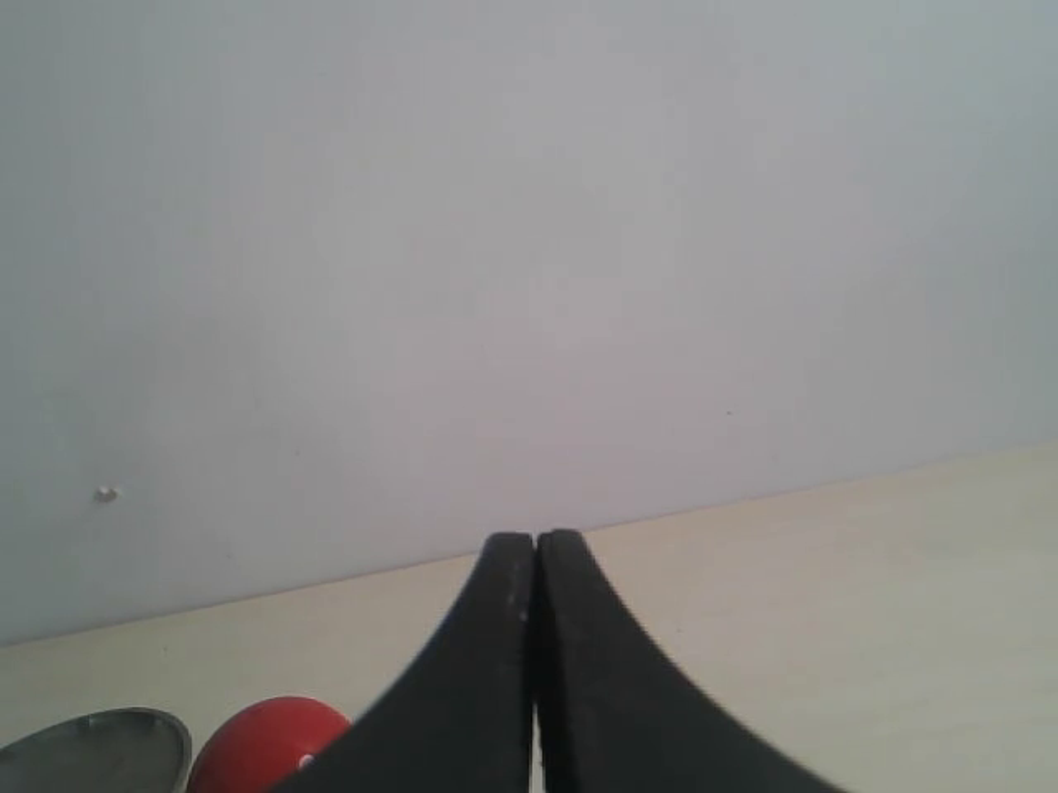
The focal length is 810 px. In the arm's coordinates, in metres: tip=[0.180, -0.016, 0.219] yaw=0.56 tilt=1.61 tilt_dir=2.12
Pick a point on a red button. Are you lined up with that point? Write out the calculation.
Red button: at (265, 740)
Going straight down, the gripper lands: below the picture
Gap right in the picture ≈ -0.180 m
Gap up in the picture ≈ 0.229 m
Picture right, in the arm's axes = (cos(yaw), sin(yaw)) = (cos(0.56), sin(0.56)) = (0.847, 0.531)
Picture up, in the arm's axes = (-sin(yaw), cos(yaw)) = (-0.531, 0.847)
Move = gap right · picture right + gap up · picture up = -0.180 · (0.847, 0.531) + 0.229 · (-0.531, 0.847) = (-0.274, 0.098) m
Target = tip + move = (0.180, -0.016) + (-0.274, 0.098) = (-0.094, 0.082) m
Distance to move = √((-0.274)² + 0.098²) = 0.291 m
Lined up (within 0.02 m)? 0.291 ≥ 0.02, so no
